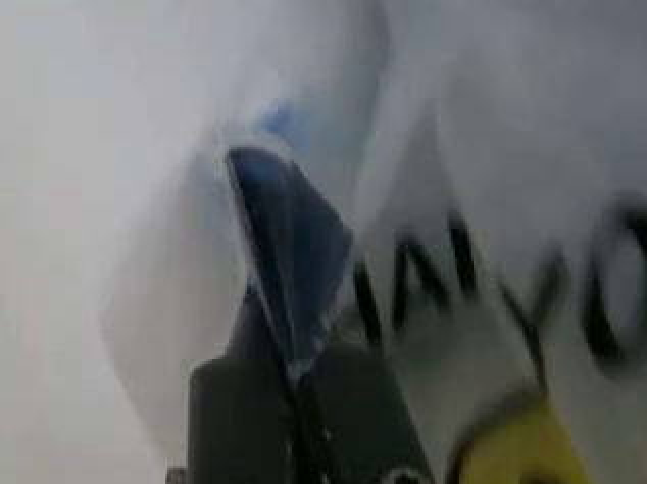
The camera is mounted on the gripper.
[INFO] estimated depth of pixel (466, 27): 21.0 cm
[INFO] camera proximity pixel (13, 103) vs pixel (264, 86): pixel (264, 86)
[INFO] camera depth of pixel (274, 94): 25.9 cm
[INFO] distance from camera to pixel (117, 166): 29.2 cm
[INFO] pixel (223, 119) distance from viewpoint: 26.9 cm
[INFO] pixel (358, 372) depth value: 11.7 cm
